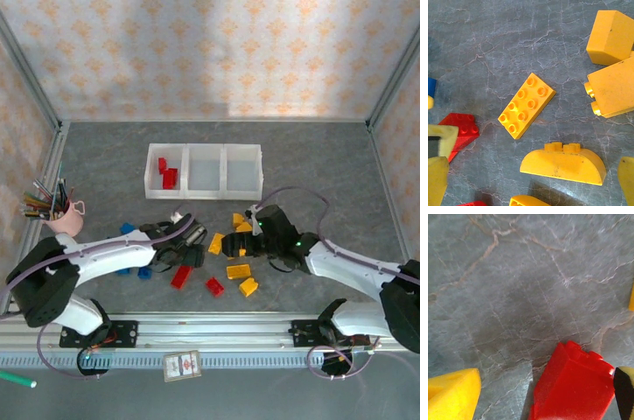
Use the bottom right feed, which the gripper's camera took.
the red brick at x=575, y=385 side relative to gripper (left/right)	right
